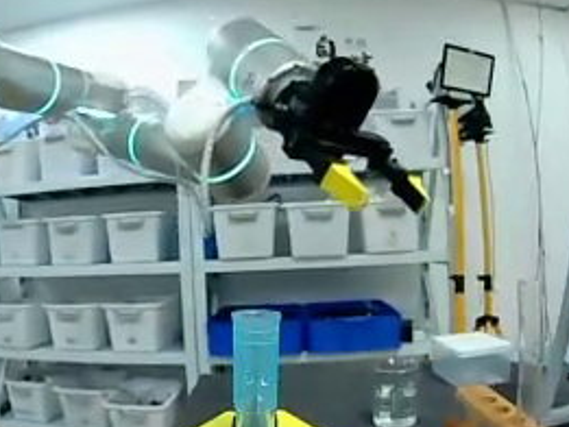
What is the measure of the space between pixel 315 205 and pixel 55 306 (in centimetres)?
131.6

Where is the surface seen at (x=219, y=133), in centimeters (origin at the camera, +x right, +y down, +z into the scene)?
(-7.9, -9.8, 55.4)

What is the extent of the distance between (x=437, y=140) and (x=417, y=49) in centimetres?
91.6

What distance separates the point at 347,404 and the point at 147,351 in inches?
60.55

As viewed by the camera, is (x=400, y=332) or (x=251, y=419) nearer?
(x=251, y=419)

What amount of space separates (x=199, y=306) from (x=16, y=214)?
1406 mm

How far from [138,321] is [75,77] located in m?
1.50

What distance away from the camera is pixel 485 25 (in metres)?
2.68

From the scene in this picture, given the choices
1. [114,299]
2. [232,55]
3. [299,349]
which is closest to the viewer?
[232,55]

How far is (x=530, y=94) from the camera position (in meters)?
2.64

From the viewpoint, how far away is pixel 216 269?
6.507 feet

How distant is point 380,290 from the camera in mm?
2514

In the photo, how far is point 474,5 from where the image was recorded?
2.70 meters

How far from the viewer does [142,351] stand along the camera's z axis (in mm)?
1966

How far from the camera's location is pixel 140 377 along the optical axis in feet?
7.22

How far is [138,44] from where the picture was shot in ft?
8.75

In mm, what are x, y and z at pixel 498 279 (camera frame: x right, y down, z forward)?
(1276, 373, 2512)

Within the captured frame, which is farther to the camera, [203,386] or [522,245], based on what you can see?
[522,245]

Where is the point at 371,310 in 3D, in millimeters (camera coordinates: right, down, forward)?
(449, 489, 2287)

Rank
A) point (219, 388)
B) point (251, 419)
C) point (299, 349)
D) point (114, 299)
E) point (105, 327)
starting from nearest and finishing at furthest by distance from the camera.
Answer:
1. point (251, 419)
2. point (219, 388)
3. point (299, 349)
4. point (105, 327)
5. point (114, 299)

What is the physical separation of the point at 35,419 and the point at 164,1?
8.588 ft

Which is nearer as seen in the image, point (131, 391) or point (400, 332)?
point (400, 332)

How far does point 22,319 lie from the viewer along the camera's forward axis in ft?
6.41
